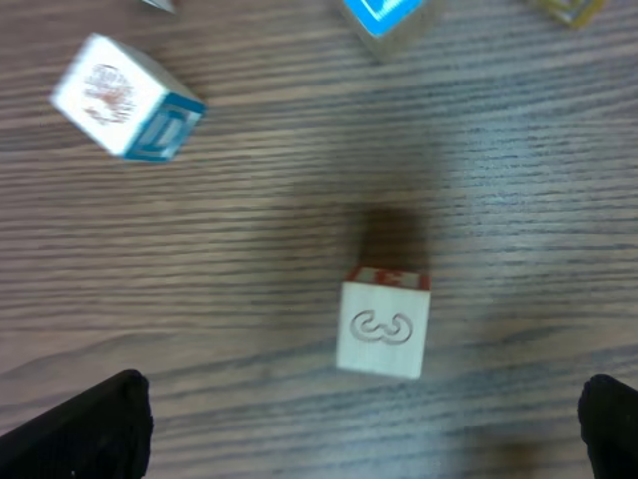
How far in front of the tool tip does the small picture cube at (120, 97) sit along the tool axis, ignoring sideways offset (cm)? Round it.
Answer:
8
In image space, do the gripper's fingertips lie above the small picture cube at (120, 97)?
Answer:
no
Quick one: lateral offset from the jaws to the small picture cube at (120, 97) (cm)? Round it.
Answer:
9 to the left
